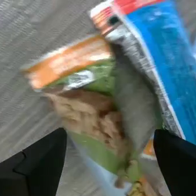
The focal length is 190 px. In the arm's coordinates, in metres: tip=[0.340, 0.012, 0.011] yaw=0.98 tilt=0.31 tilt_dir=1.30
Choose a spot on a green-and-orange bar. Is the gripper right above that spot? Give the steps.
Green-and-orange bar: at (95, 116)
Going straight down, the gripper lands at: (114, 138)
Gap right in the image: about -0.015 m
Gap up in the image: about 0.019 m
Image right, in the arm's axes = (cos(yaw), sin(yaw)) = (cos(0.98), sin(0.98)) = (0.557, 0.830)
Image up, in the arm's axes = (-sin(yaw), cos(yaw)) = (-0.830, 0.557)
Move = gap right * image right + gap up * image up = -0.015 * (0.557, 0.830) + 0.019 * (-0.830, 0.557) = (-0.024, -0.002) m
Target = tip + move = (0.340, 0.012) + (-0.024, -0.002) = (0.316, 0.010) m
Length of the move = sqrt((-0.024)^2 + (-0.002)^2) = 0.024 m
Lined up (within 0.02 m)? 0.024 >= 0.02, so no
